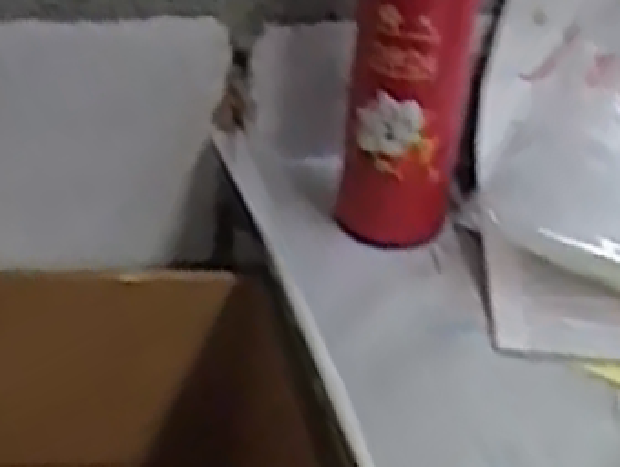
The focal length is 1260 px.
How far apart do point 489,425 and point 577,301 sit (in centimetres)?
12.1

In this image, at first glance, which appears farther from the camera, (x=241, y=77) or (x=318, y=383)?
(x=241, y=77)

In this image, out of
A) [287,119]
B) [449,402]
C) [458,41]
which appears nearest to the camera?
[449,402]

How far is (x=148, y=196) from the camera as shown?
2.947 ft

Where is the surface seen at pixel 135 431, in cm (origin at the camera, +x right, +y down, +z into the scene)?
(-11.3, 12.8, 81.9)

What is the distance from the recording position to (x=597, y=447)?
0.611 m

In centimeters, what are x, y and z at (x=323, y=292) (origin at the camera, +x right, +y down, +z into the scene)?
(0.8, 3.4, 72.5)

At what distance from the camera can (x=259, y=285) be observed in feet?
2.515

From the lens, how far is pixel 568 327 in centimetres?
69.5

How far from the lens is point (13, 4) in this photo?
29.89 inches

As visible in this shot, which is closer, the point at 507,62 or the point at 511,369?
the point at 511,369

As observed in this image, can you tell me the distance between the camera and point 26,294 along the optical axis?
72.7cm

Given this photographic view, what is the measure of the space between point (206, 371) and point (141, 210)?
16.1 cm

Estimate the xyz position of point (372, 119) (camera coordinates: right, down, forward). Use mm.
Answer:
(36, -66, 728)

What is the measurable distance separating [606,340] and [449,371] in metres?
0.093

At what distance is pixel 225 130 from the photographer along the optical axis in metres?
0.828

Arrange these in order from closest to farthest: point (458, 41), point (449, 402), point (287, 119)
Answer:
1. point (449, 402)
2. point (458, 41)
3. point (287, 119)

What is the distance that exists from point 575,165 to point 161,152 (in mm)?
280

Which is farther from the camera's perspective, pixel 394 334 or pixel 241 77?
pixel 241 77

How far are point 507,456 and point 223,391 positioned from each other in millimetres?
249

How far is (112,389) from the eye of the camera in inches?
31.21

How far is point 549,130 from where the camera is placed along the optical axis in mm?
795

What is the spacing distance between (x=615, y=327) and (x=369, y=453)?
6.71 inches
